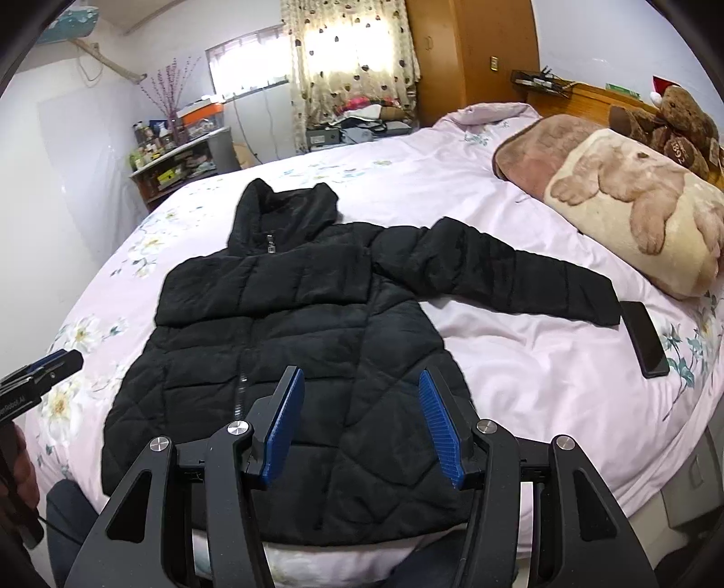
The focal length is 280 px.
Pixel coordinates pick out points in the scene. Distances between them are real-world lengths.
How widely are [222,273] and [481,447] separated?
0.465 m

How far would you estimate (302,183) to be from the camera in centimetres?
82.1

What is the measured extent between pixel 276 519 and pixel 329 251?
1.225ft

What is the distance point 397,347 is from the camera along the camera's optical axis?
295mm

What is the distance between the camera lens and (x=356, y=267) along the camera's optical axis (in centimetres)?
40.8

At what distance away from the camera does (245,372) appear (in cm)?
30.1

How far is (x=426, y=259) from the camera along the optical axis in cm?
38.0

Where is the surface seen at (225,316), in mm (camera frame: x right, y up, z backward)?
(-202, -19, -381)

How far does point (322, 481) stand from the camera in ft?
0.681

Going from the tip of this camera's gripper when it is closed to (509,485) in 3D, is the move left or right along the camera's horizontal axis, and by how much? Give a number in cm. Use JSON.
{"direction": "right", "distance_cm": 3.5}

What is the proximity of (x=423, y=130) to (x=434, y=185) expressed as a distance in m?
0.719

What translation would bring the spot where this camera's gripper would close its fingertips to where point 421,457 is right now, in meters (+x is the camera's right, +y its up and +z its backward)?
(0.048, -0.087, -0.067)

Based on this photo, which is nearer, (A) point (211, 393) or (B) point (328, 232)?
(A) point (211, 393)

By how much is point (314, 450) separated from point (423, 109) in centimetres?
199.2

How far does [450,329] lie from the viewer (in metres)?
0.340

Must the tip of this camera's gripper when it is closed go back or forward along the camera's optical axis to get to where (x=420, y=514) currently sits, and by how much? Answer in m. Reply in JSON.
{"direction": "forward", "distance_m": 0.034}

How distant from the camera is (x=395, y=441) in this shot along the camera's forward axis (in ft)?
0.708

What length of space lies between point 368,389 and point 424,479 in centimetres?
10.9

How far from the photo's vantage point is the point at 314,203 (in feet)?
1.733

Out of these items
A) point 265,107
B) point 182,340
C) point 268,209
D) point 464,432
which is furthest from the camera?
point 265,107

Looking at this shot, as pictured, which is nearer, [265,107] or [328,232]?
[328,232]

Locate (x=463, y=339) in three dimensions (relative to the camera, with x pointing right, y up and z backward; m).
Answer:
(0.129, -0.045, -0.332)

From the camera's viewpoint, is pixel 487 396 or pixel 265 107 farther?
pixel 265 107

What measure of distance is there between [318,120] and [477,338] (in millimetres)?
1877

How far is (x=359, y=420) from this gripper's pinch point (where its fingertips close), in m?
0.138

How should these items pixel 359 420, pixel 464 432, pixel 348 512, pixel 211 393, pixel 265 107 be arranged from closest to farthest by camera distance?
1. pixel 464 432
2. pixel 348 512
3. pixel 359 420
4. pixel 211 393
5. pixel 265 107

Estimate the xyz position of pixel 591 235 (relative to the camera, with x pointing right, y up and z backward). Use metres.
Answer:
(0.470, 0.138, -0.407)
